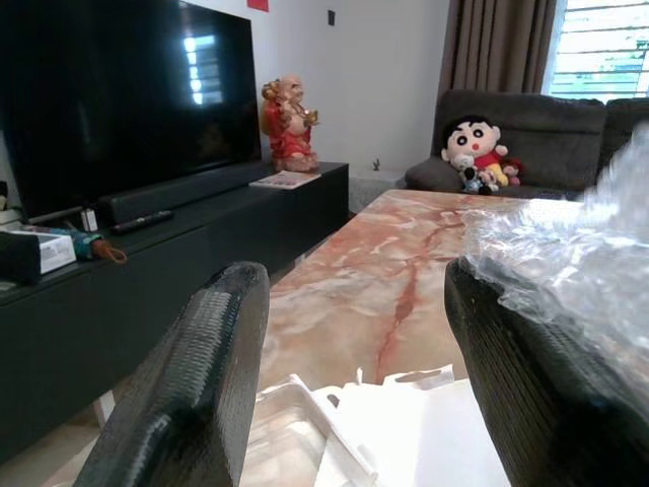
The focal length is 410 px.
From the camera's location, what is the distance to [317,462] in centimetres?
23.6

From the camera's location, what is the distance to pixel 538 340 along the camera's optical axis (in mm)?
63

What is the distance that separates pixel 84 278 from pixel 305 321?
711mm

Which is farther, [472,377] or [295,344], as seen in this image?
[295,344]

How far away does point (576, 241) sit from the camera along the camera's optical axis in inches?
3.86

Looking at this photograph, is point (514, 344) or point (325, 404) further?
point (325, 404)

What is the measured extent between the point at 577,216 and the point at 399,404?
7.62 inches

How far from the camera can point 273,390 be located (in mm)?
276

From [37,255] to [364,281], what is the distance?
2.372 feet

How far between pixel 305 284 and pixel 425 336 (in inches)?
6.04

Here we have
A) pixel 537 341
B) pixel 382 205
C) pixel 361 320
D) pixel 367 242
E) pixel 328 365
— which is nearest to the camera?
pixel 537 341

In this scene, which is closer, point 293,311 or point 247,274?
point 247,274

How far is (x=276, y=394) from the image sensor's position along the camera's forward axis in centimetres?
27.7

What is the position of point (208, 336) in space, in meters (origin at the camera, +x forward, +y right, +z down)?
(0.065, -0.019, 0.015)

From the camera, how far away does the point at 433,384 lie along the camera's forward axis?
0.910 feet

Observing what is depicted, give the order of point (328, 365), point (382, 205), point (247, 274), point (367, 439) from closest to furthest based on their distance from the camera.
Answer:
point (247, 274), point (367, 439), point (328, 365), point (382, 205)

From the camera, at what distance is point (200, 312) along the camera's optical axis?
70mm

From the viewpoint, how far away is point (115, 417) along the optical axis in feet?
0.19

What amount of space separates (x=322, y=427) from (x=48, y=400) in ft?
2.86

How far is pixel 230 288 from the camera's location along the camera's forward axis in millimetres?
79

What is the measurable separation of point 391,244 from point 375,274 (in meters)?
0.11

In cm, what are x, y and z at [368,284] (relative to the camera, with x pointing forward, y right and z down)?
(45.7, 4.3, 4.7)

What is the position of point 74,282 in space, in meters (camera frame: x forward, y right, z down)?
(0.870, -0.544, 0.086)
